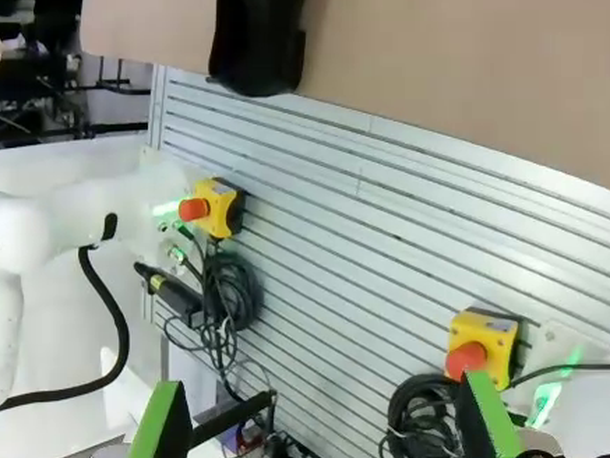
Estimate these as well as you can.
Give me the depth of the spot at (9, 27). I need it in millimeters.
Close to 1564 mm.
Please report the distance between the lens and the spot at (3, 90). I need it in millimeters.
I'd say 2569 mm.
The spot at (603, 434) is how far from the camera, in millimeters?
433 mm, roughly.
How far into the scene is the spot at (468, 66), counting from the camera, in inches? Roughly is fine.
It's 16 in away.
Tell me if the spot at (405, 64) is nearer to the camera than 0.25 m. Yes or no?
no
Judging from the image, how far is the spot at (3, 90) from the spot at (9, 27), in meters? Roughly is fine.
My estimate is 1.22 m.
